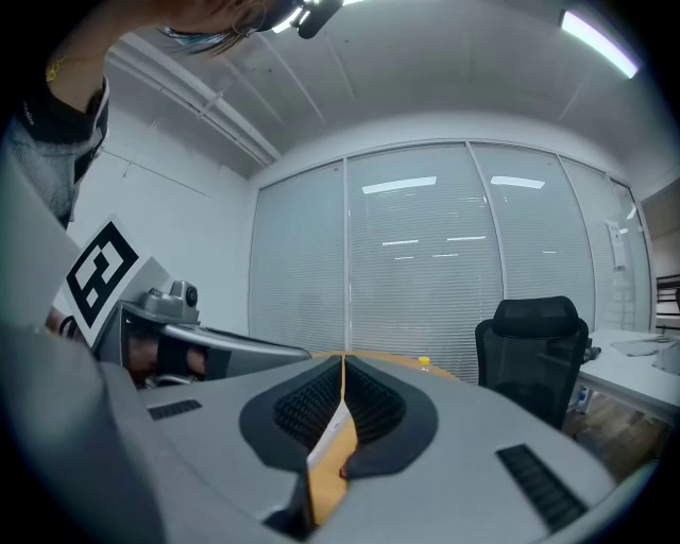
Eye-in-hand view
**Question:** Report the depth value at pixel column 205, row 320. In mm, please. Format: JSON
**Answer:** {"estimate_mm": 1186}

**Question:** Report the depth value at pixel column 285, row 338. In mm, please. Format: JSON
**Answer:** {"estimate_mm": 1303}

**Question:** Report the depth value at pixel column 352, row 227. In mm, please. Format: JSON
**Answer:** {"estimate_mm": 1202}

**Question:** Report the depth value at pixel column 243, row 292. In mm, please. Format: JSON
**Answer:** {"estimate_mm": 1504}

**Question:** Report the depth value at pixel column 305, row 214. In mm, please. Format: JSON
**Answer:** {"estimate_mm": 1368}

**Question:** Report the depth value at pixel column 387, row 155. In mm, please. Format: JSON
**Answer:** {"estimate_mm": 1171}

